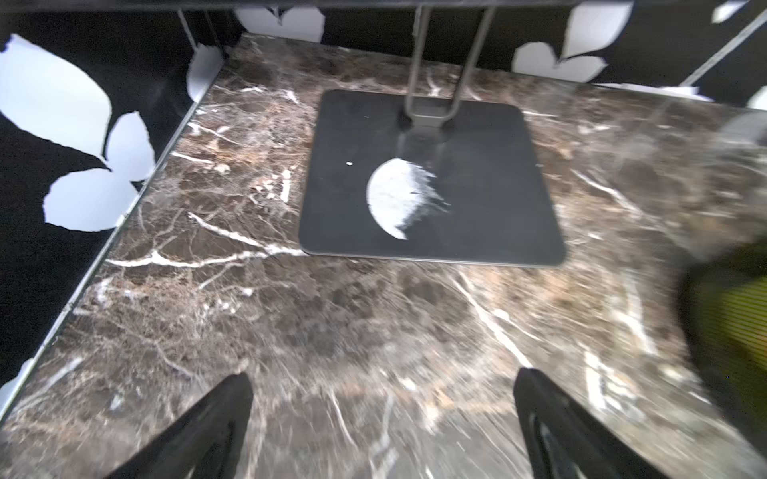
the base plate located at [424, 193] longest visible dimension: 252 mm
